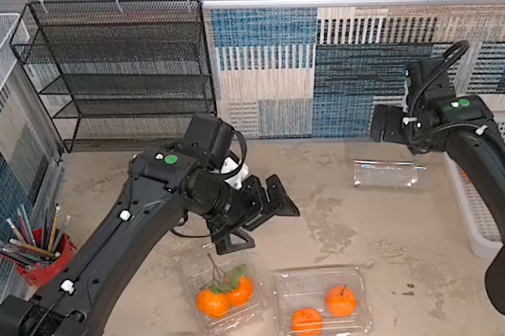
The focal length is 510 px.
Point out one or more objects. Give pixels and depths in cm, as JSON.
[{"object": "orange in middle container", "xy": [341, 301], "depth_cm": 91.3}, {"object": "orange in middle container", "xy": [307, 322], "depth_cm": 88.8}]
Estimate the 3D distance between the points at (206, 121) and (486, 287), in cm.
42.8
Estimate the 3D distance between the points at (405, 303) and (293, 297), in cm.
21.4
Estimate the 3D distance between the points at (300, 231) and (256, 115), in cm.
31.8
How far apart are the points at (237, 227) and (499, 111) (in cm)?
81.3
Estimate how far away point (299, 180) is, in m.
1.168
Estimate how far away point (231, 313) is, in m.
0.882
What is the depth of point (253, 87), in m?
1.157
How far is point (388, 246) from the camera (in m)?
1.041
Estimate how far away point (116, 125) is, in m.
1.211
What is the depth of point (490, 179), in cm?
64.7
